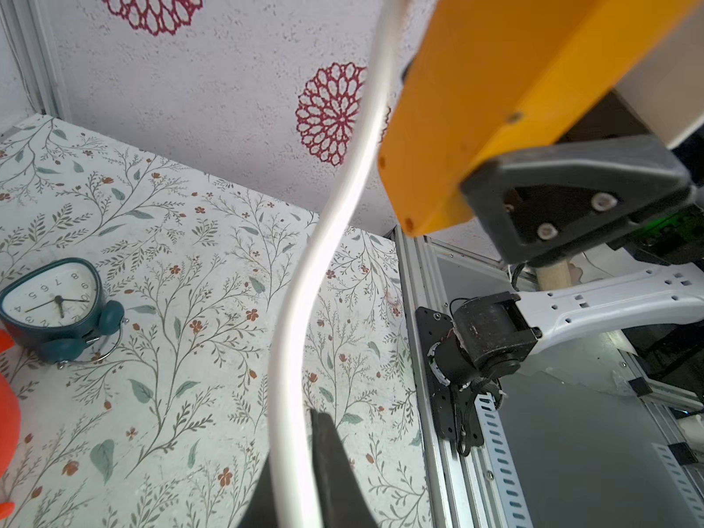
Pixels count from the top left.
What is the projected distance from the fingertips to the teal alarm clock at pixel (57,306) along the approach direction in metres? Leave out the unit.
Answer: 0.179
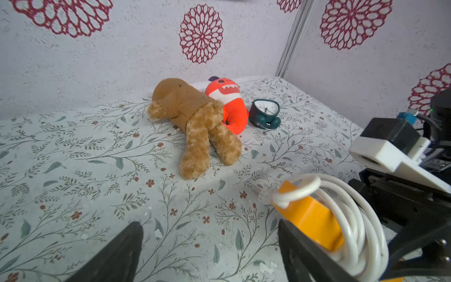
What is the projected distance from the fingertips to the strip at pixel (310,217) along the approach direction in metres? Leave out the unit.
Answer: 0.042
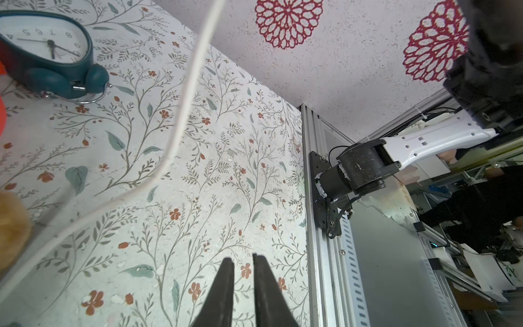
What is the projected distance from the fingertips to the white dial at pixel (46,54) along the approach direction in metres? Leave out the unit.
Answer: 0.168
